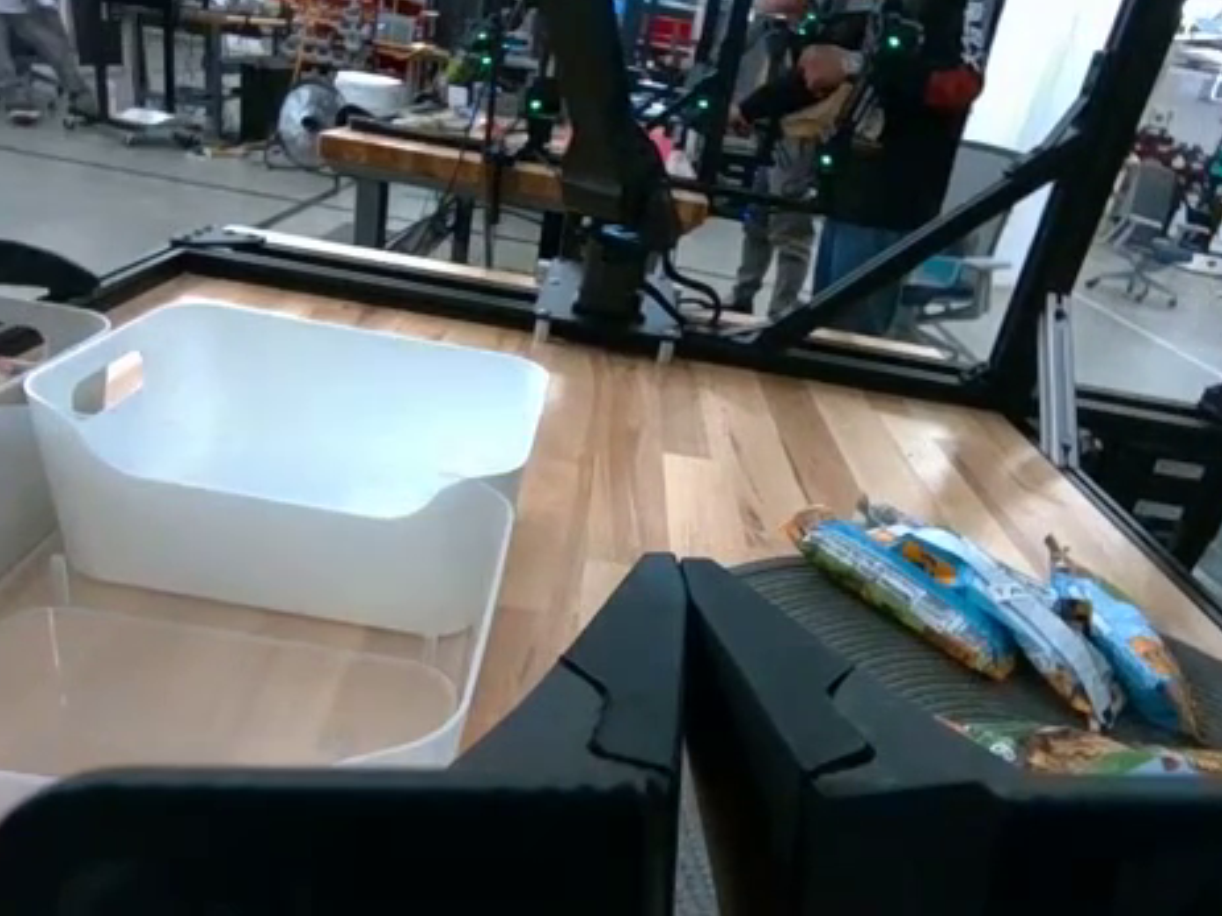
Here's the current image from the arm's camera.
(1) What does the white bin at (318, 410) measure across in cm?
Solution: ~17.4 cm
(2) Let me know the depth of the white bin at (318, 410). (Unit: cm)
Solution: ~45.1 cm
